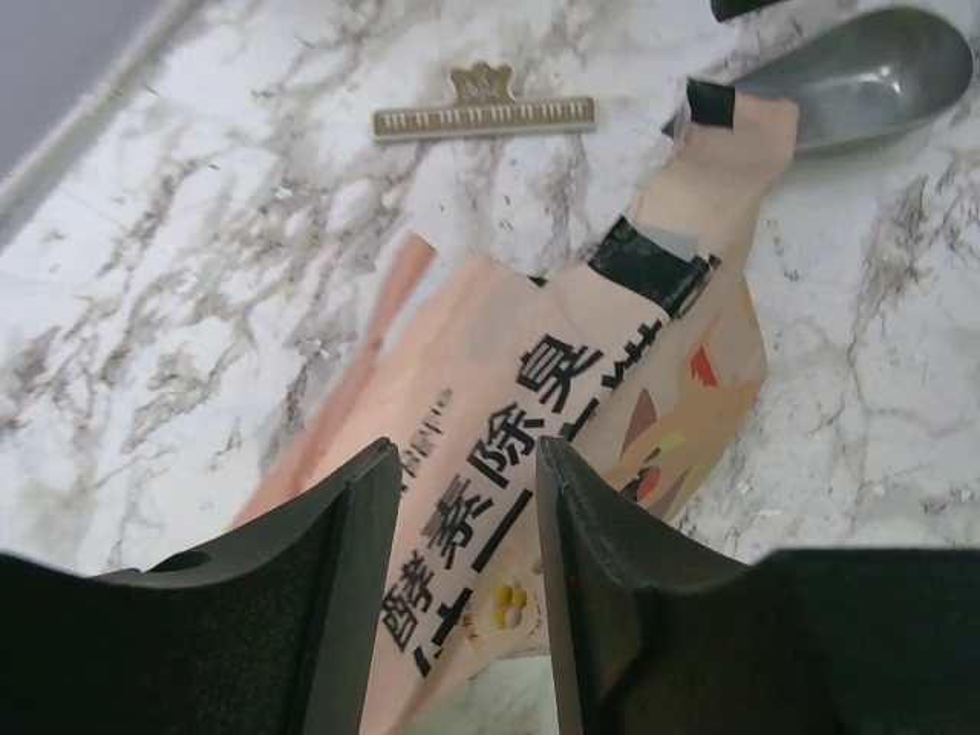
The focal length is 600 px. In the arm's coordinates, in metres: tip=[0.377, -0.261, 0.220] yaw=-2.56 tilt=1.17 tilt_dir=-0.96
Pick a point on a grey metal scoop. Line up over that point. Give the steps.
Grey metal scoop: pixel (876, 77)
Going straight down, the gripper lands at: (479, 468)
Offset right in the picture: about 0.247 m
Offset up in the picture: about 0.271 m
Picture right, in the arm's axes = (cos(yaw), sin(yaw)) = (cos(-2.56), sin(-2.56)) = (-0.836, -0.549)
Picture up, in the arm's axes = (-sin(yaw), cos(yaw)) = (0.549, -0.836)
Move = offset right * picture right + offset up * picture up = 0.247 * (-0.836, -0.549) + 0.271 * (0.549, -0.836) = (-0.058, -0.362) m
Goal = tip + move = (0.377, -0.261) + (-0.058, -0.362) = (0.319, -0.623) m
Length of the move = sqrt((-0.058)^2 + (-0.362)^2) = 0.367 m
Lined up before the move (within 0.02 m)? 0.367 >= 0.02, so no
